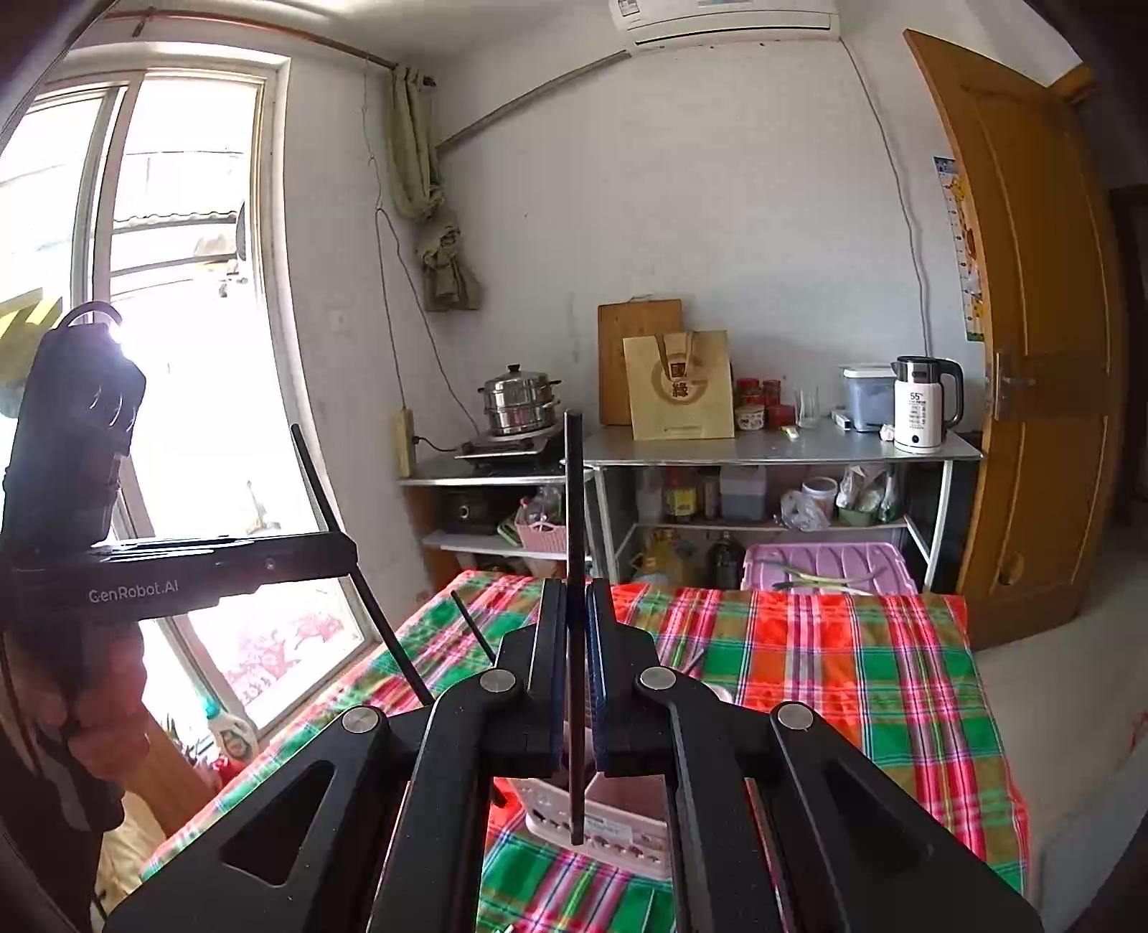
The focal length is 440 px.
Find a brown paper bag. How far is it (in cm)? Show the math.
Pixel: (675, 374)
Edge pixels: (629, 390), (730, 382)
Apparent span = √((730 − 629)² + (390 − 382)²) = 101 px
Actual span ≈ 30.1 cm
Depth = focal length × actual span / apparent span = 440 × 30.1 / 101 = 131.1 cm
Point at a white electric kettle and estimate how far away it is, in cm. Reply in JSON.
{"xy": [918, 393], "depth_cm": 82.2}
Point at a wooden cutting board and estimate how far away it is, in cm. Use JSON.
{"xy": [631, 319], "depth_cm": 146.1}
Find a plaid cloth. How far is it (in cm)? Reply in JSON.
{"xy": [887, 669], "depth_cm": 36.1}
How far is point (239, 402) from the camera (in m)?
1.500
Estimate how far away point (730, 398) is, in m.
1.211
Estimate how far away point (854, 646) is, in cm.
41.1
